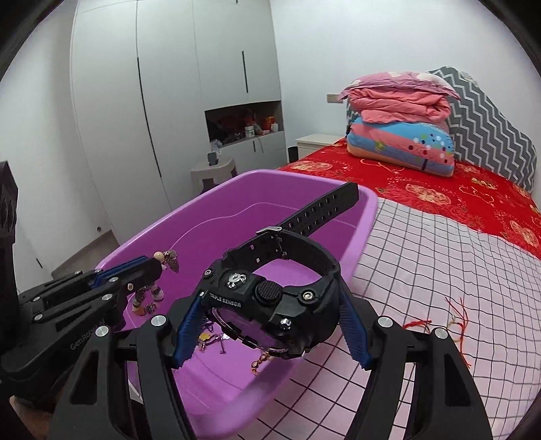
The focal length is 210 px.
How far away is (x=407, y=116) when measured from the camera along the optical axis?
2.544 ft

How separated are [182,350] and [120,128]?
158.4cm

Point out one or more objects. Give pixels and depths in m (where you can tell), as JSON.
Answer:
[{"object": "black watch", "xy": [271, 298], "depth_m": 0.083}, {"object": "checked sheet", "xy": [440, 271], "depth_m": 0.358}, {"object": "beaded bracelet", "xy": [149, 291]}, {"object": "red string bracelet", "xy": [453, 322]}]

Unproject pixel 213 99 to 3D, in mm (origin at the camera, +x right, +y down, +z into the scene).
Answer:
(-500, -1129, 1485)

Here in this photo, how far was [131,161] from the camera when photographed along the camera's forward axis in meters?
1.191

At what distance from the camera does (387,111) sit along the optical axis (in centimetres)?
83.1

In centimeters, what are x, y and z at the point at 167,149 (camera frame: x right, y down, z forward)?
(-80.4, -62.5, 137.3)

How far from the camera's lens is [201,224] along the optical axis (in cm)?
32.7

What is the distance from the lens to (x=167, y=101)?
1.197 m

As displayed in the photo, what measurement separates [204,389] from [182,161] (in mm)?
1628

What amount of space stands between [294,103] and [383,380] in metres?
2.468

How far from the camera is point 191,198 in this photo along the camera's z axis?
170.0 cm

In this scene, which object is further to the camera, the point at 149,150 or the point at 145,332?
the point at 149,150

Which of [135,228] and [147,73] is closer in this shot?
[147,73]

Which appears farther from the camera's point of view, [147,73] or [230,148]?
[230,148]

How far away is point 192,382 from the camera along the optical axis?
0.787 ft

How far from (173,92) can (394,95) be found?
149.8 cm

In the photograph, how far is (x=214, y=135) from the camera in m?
1.842
